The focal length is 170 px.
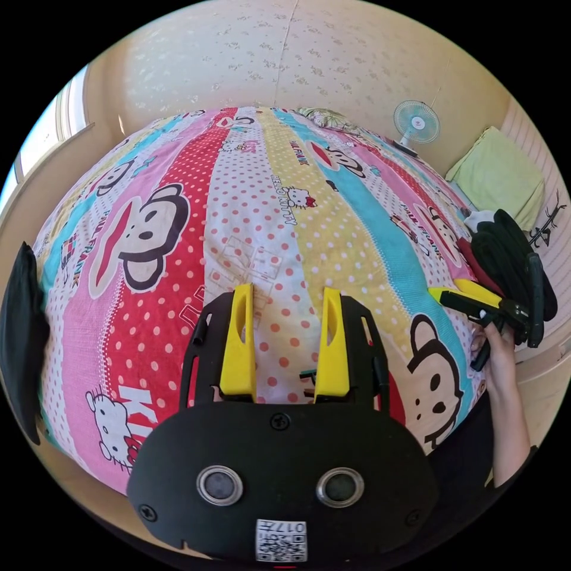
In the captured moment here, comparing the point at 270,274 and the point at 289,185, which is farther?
the point at 289,185

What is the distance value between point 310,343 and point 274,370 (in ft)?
0.134

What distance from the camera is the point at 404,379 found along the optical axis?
14.5 centimetres

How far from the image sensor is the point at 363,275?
0.203m

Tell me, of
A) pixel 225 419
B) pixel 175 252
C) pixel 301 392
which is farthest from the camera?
pixel 175 252

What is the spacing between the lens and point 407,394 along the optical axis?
0.136 m

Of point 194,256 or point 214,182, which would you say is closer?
point 194,256

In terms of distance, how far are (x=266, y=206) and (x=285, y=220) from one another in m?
0.042

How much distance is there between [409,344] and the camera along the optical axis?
0.551 feet

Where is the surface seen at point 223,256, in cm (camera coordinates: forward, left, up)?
(18.1, 7.5, 4.0)

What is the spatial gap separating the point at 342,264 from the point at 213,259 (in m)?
0.156

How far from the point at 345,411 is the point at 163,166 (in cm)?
53.5

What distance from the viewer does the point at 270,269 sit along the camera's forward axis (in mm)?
183

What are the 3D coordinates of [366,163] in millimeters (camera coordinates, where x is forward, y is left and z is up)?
(452, -272, 453)

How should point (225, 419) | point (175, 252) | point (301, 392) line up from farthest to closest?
point (175, 252) > point (301, 392) > point (225, 419)

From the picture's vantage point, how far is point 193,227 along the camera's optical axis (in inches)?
7.68

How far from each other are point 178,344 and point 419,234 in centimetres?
48.3

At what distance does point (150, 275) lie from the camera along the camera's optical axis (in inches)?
6.15

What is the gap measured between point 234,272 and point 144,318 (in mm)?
110

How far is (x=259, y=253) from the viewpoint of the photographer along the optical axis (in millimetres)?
190

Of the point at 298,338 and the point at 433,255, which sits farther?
the point at 433,255

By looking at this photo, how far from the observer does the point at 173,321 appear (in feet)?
0.456

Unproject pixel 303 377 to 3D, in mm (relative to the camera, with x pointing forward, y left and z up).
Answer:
(135, -13, -75)
